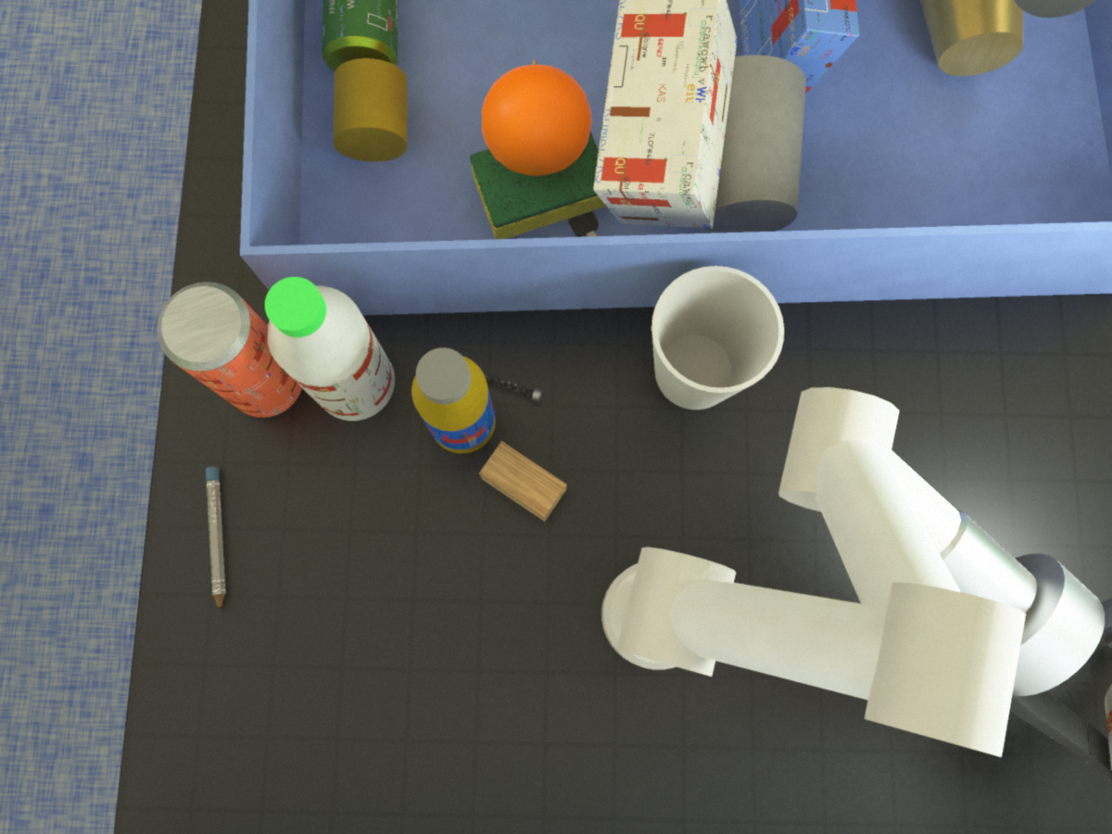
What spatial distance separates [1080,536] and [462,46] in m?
0.56

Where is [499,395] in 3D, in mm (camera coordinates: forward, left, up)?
(699, 39, 15)

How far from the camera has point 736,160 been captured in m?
0.65

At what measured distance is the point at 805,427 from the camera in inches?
20.68

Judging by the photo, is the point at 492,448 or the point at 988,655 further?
the point at 492,448

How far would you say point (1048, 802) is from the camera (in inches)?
25.36

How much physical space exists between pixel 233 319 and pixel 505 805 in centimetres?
34.7

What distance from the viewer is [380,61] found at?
694 mm

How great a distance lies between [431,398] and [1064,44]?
559mm

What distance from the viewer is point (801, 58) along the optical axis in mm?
679

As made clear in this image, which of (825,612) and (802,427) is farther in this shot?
(802,427)

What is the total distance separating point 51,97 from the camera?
5.414ft

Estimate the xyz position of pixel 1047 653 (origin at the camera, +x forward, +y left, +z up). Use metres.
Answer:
(0.519, -0.254, -0.122)

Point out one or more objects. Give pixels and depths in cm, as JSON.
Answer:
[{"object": "can", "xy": [225, 348], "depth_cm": 56.6}, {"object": "bottle", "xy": [328, 348], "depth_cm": 56.4}]

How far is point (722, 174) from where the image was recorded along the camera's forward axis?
653 millimetres

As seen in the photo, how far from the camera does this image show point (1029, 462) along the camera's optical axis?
0.69m

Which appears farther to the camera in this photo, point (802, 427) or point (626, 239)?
point (626, 239)

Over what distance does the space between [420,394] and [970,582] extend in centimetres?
32.0
